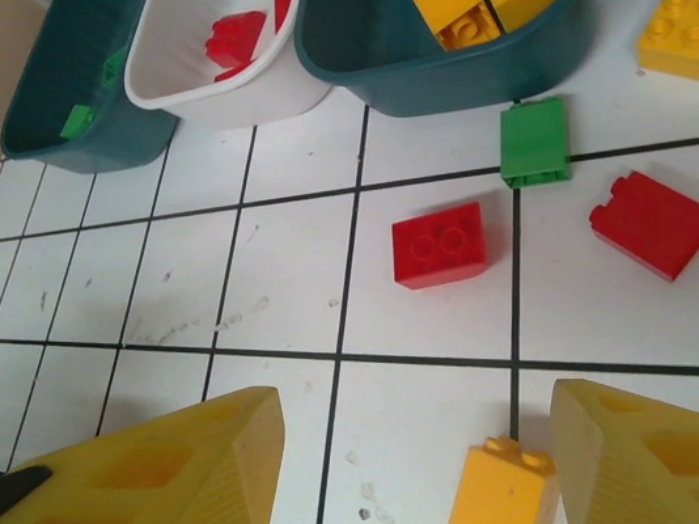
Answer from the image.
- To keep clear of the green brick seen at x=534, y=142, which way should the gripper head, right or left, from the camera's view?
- left
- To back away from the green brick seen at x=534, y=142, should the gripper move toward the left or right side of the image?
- left
